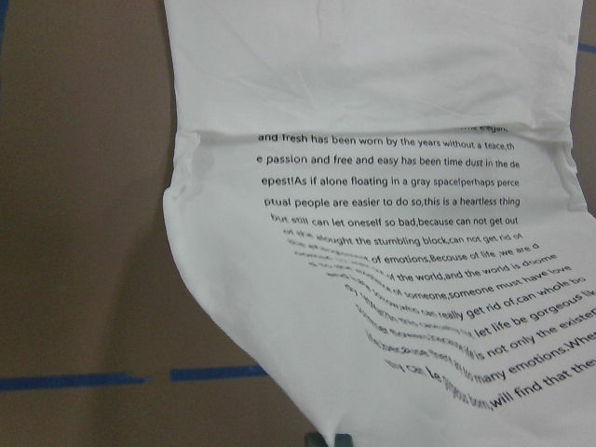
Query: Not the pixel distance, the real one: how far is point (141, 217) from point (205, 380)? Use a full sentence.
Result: distance from point (141, 217) to point (205, 380) is roughly 15.2 centimeters
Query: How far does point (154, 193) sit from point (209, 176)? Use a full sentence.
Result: The real-world distance between point (209, 176) and point (154, 193) is approximately 4.9 centimeters.
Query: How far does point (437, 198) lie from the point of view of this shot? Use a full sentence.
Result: By my estimate, point (437, 198) is 41.7 centimeters from the camera.
